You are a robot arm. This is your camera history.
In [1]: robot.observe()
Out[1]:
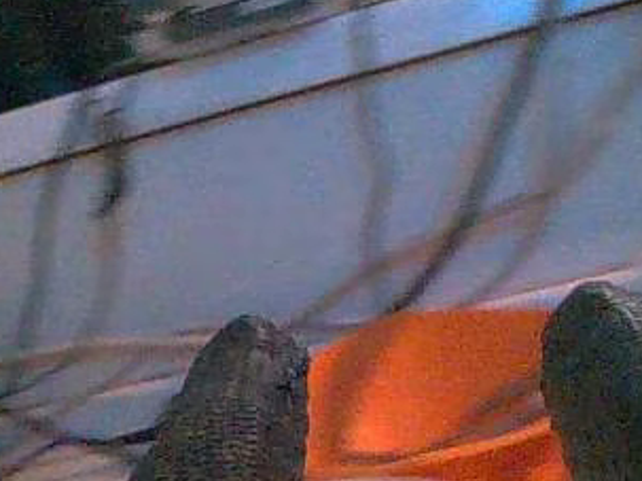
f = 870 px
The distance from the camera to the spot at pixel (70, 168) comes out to fifty-six centimetres.
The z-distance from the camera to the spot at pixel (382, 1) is fifty-three centimetres.
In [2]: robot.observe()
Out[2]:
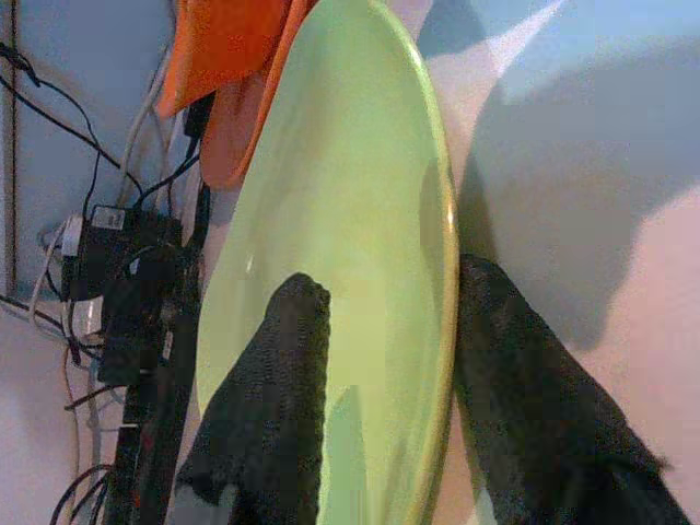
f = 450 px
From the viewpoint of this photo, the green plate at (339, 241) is seventeen centimetres away.
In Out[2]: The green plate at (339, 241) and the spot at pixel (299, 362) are ten centimetres apart.
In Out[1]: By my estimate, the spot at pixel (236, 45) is fifty-two centimetres from the camera.
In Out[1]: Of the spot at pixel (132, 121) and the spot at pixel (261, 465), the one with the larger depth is the spot at pixel (132, 121).
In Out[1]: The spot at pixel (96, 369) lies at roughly fifty-nine centimetres from the camera.
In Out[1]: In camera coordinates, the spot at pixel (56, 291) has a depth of fifty-nine centimetres.
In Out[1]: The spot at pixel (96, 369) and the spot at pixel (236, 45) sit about twenty-four centimetres from each other.
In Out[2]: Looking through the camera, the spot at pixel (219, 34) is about twenty-five centimetres away.
